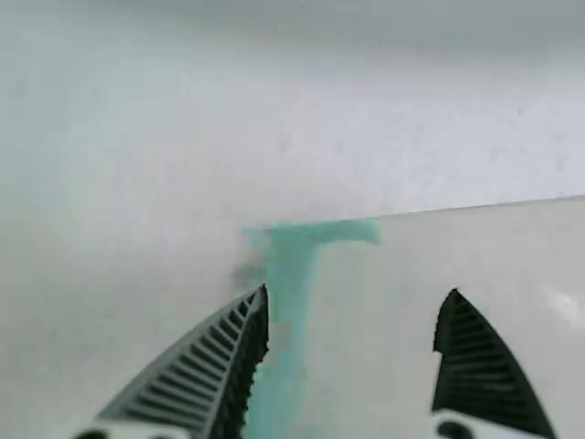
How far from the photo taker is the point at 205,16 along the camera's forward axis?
1.037ft

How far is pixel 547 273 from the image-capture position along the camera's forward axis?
9.38 inches

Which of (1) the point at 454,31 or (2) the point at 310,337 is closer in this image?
(2) the point at 310,337

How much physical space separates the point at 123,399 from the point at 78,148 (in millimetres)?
222

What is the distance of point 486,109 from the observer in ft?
0.952

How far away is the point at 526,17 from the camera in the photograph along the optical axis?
32.7cm

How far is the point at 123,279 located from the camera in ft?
0.745

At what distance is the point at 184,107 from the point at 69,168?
0.269ft

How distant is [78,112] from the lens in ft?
0.892

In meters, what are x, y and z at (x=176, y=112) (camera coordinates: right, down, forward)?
(-0.078, -0.073, 0.279)

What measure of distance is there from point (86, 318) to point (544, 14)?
395mm

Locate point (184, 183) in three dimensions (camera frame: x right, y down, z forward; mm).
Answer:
(-67, -23, 256)

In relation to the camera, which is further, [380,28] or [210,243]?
[380,28]

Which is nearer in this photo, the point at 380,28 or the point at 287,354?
the point at 287,354

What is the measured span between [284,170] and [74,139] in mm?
135

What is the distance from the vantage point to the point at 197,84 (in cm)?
28.9

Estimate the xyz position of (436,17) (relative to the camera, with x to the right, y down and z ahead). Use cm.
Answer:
(11.2, -15.7, 32.3)

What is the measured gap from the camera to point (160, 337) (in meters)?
0.214

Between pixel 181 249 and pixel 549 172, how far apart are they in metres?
0.240

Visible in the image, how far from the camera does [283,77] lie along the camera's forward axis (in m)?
0.293

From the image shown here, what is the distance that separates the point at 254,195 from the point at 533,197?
175mm
